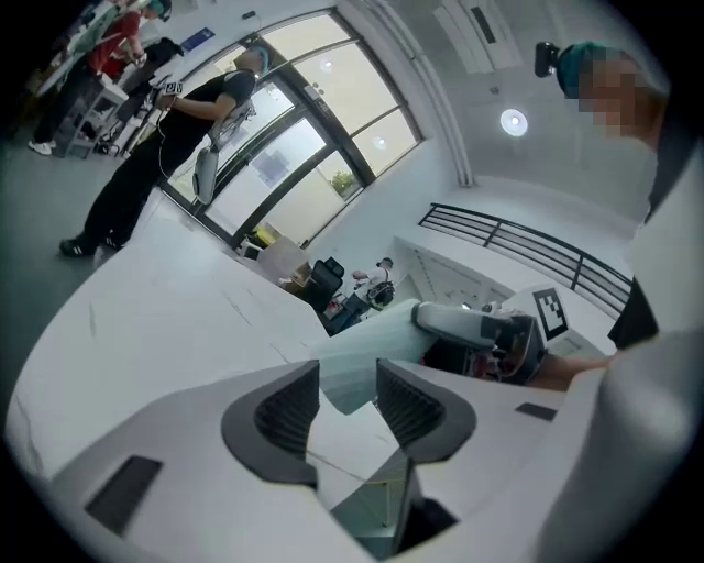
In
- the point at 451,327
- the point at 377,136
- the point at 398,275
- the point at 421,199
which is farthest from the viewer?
the point at 398,275

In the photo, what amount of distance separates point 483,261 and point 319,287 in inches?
99.04

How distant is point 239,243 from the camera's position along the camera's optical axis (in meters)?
2.425

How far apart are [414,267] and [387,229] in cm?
152.6

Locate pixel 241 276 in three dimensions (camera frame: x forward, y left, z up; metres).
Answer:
(0.498, 0.363, 0.011)

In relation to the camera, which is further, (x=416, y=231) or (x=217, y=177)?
(x=416, y=231)

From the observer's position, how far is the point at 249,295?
1.483ft

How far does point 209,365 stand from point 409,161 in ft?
13.129

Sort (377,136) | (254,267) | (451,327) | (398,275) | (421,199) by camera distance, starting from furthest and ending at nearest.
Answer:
(398,275) > (421,199) > (377,136) > (254,267) > (451,327)

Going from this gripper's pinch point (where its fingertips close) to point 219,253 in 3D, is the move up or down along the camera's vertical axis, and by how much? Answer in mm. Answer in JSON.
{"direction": "up", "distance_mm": 143}

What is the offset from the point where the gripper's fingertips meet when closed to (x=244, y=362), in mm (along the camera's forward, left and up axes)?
(149, 203, -100)

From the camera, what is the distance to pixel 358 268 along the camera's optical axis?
3428 millimetres

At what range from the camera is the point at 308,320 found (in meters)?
0.672

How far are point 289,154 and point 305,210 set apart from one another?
977mm

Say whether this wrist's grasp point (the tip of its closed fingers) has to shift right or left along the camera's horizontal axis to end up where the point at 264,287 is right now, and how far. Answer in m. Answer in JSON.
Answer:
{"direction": "left", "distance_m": 0.328}

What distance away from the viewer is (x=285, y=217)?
8.684 ft

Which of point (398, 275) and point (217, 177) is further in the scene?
point (398, 275)

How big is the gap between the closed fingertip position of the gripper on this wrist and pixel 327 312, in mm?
2336

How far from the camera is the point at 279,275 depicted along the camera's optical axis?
68.35 inches

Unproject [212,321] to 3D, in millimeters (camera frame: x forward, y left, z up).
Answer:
(267, 270, -83)

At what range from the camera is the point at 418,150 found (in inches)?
111.34

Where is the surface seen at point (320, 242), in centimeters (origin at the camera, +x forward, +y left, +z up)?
(284.5, 51.7, 65.7)

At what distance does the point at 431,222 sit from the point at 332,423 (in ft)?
12.962

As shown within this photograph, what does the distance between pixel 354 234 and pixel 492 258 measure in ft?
7.833

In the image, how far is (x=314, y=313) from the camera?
2.585ft

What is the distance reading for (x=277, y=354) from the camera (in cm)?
35.3
